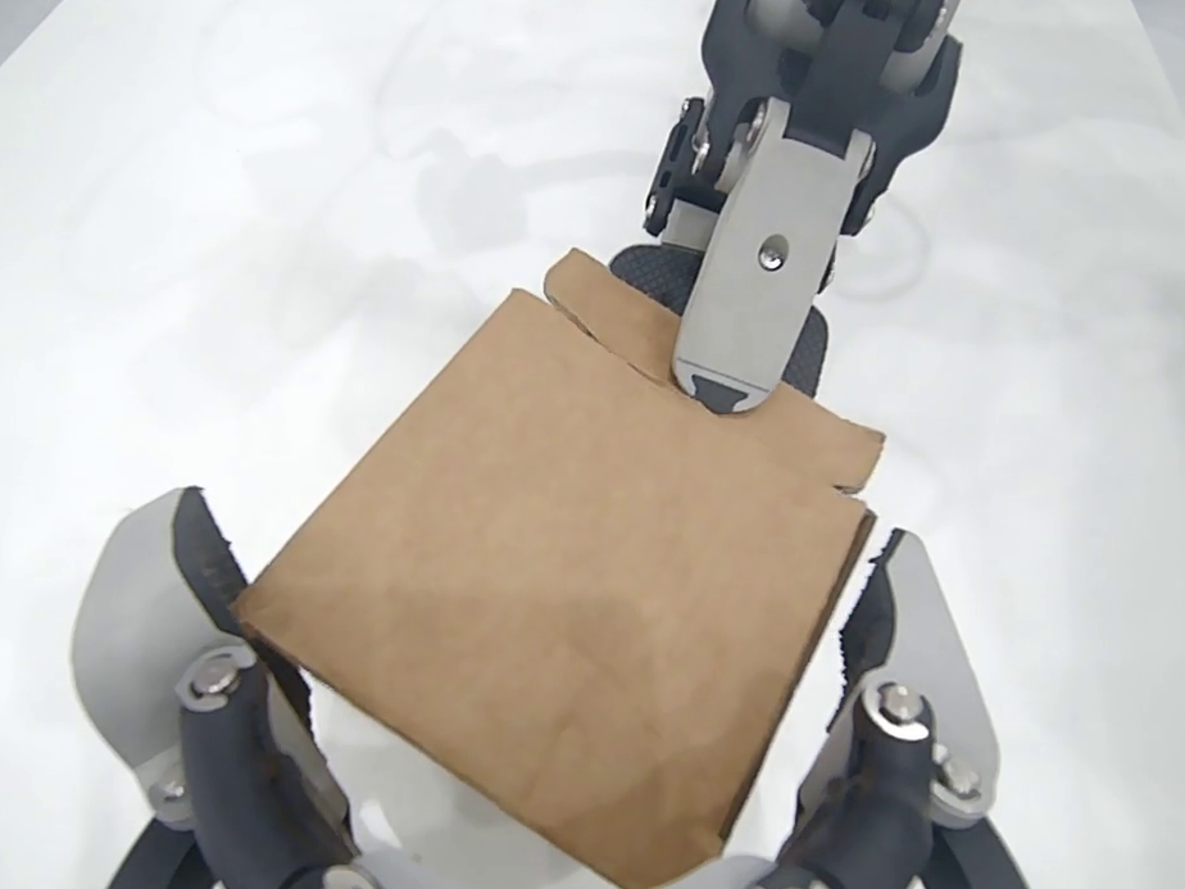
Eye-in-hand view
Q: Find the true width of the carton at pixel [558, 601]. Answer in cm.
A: Just about 7.9 cm.
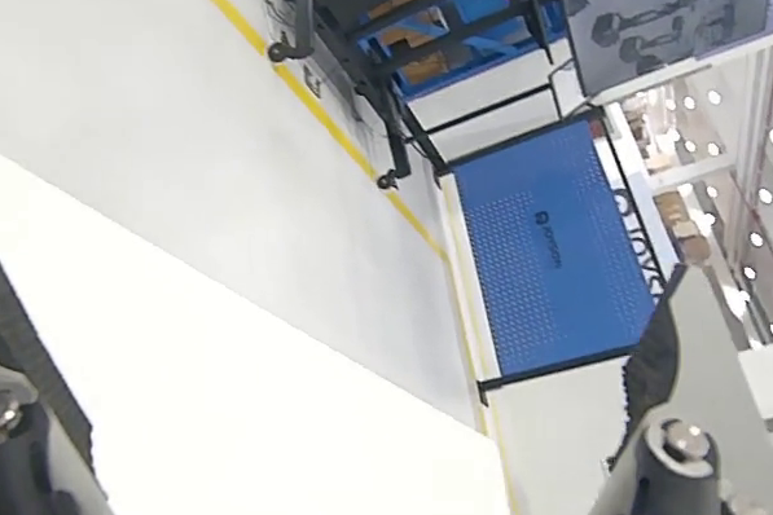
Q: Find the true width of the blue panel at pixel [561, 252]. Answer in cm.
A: Just about 90.1 cm.
